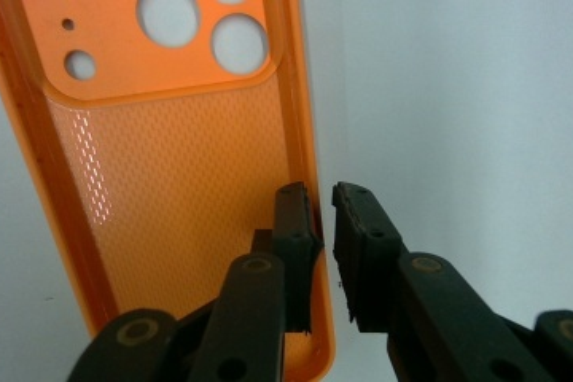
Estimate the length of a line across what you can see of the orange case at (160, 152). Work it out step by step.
Physical size ~ 7.8 cm
Edge pixels: (29, 166), (312, 136)
Size in the image = sqrt((312 - 29)**2 + (166 - 136)**2) = 285 px
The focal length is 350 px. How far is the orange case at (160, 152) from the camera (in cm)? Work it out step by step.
Depth = focal length * physical size / size in the image = 350 * 7.8 / 285 = 9.6 cm
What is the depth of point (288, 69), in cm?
10.3
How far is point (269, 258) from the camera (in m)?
0.071
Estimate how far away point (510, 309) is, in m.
0.146
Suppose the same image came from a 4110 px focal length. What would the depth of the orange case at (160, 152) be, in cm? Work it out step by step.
Depth = focal length * physical size / size in the image = 4110 * 7.8 / 285 = 112.5 cm
